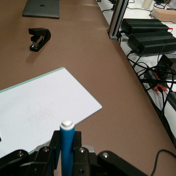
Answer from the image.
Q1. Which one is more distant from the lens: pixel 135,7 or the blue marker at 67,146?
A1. Pixel 135,7 is further.

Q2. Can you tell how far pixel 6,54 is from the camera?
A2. I'd say 53.9 centimeters.

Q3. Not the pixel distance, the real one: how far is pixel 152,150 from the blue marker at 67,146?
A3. Roughly 31.8 centimeters.

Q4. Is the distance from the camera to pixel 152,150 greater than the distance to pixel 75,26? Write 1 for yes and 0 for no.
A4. 0

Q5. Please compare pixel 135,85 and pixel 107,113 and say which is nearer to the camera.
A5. Pixel 107,113 is closest.

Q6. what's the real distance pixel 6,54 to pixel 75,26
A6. approx 41.3 centimeters

